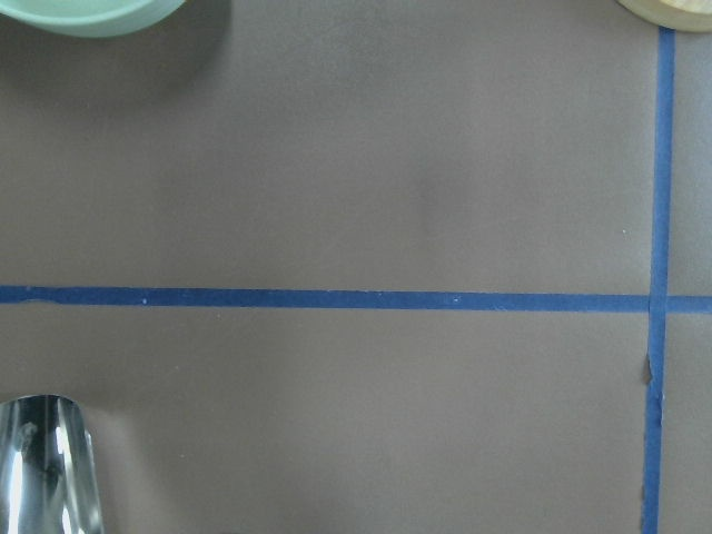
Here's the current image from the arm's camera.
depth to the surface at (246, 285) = 28.0 cm
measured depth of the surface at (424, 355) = 28.8 cm
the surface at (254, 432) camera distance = 28.2 cm
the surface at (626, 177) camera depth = 29.4 cm
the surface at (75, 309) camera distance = 27.4 cm
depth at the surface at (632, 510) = 29.8 cm
